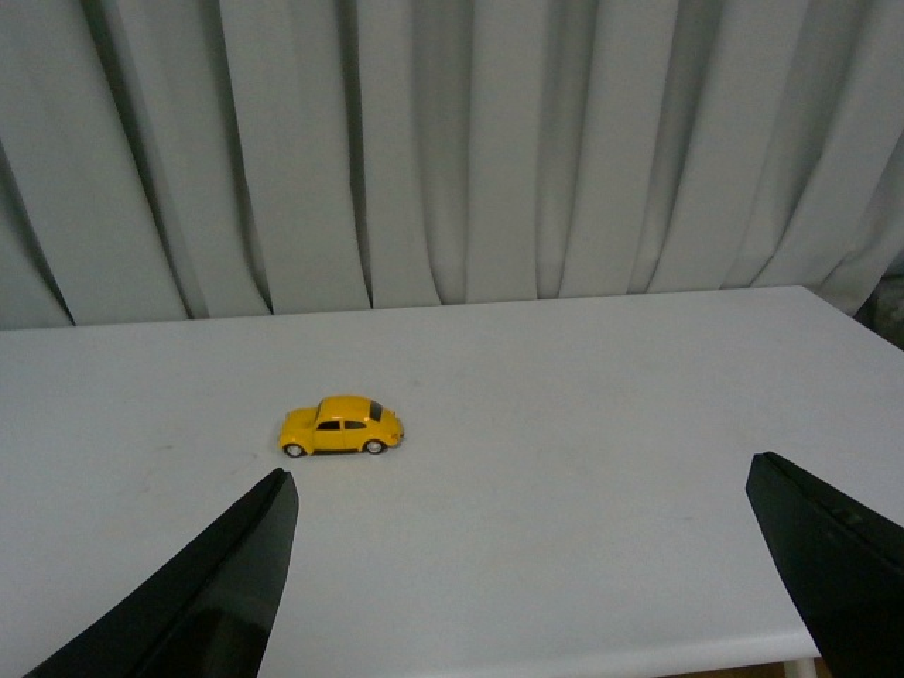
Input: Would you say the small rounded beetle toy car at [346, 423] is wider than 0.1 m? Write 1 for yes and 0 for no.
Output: 0
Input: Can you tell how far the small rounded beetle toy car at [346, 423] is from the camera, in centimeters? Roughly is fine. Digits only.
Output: 47
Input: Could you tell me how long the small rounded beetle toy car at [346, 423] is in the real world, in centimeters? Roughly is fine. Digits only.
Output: 10
